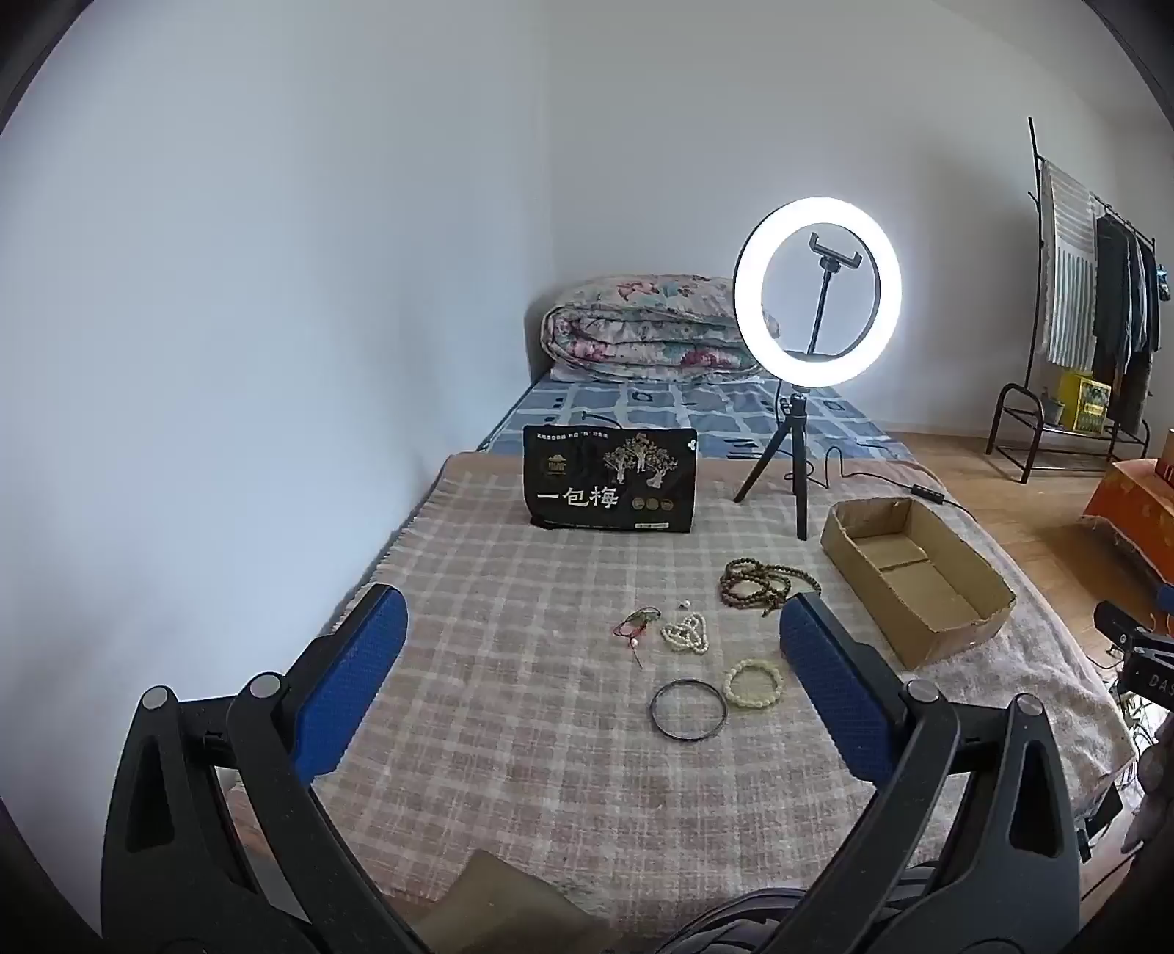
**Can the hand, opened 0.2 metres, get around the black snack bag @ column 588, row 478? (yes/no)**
Yes.

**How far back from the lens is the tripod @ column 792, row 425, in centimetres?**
Looks like 60.5 centimetres.

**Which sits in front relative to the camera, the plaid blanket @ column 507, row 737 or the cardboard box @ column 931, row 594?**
I'd say the plaid blanket.

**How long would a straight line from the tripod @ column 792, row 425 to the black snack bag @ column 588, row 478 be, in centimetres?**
30.4 centimetres or so.

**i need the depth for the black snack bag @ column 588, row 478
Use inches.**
That's 24.5 inches.

